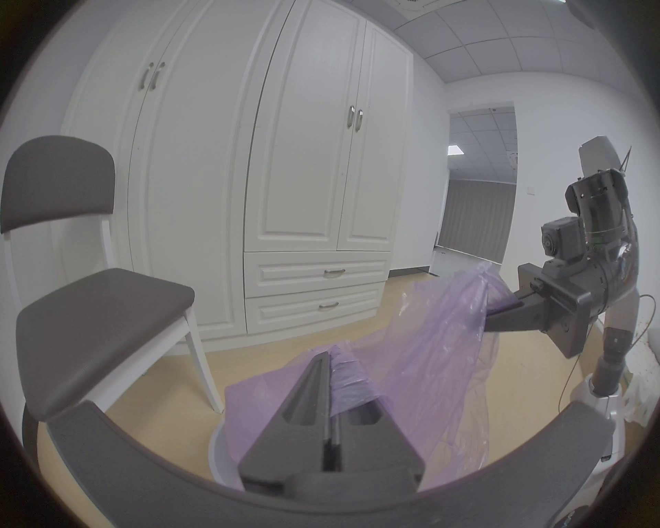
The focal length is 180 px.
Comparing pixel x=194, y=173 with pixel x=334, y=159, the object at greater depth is pixel x=334, y=159.
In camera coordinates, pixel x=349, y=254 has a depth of 84.6 cm.
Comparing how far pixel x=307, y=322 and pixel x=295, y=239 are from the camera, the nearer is pixel x=295, y=239.
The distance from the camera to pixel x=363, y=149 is 71.2 cm.
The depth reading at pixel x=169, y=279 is 48.2 cm.
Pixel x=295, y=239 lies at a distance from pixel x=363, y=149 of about 50.7 cm.
